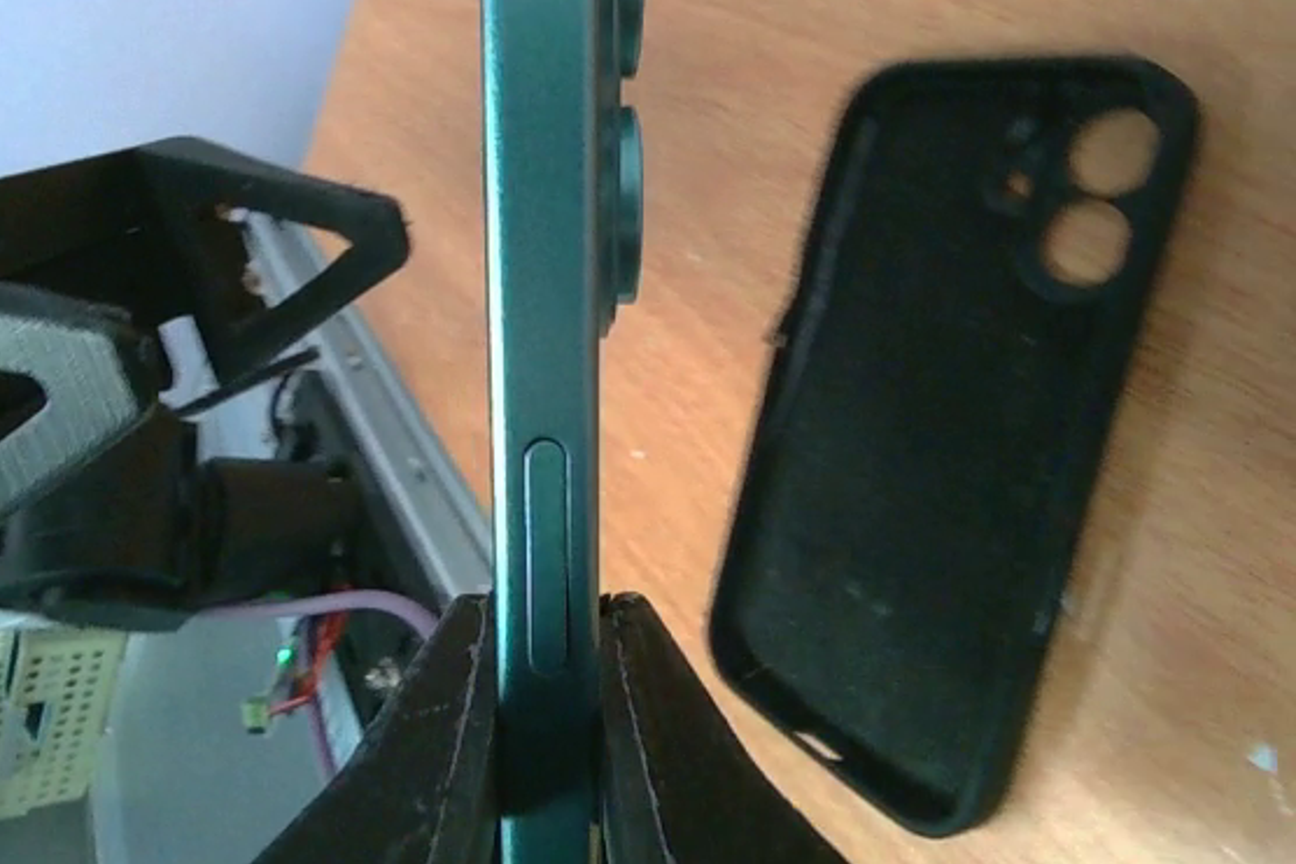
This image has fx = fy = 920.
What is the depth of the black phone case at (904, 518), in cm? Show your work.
Real size ≈ 15.4 cm
Endpoints: (831, 768), (1039, 61)
Size in the image = sqrt((1039 - 831)^2 + (768 - 61)^2) = 737 px
Depth = focal length * real size / size in the image = 920 * 15.4 / 737 = 19.2 cm
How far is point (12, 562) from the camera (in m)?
0.322
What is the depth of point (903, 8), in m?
0.215
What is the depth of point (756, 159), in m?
0.249
